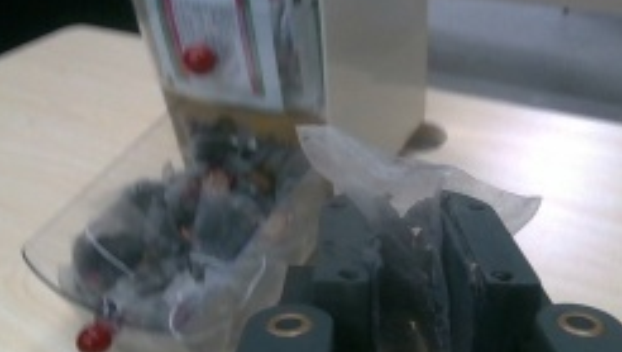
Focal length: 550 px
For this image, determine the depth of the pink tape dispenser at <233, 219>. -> no pink tape dispenser visible
